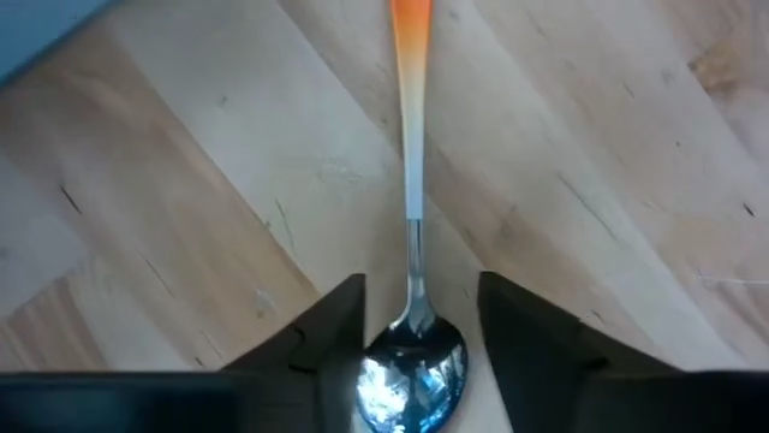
| the spoon seen at x=413, y=241 z-depth | 0.115 meters |
| fingertip centering move for the spoon seen at x=413, y=241 | Left 0.002 meters; up 0.010 meters |
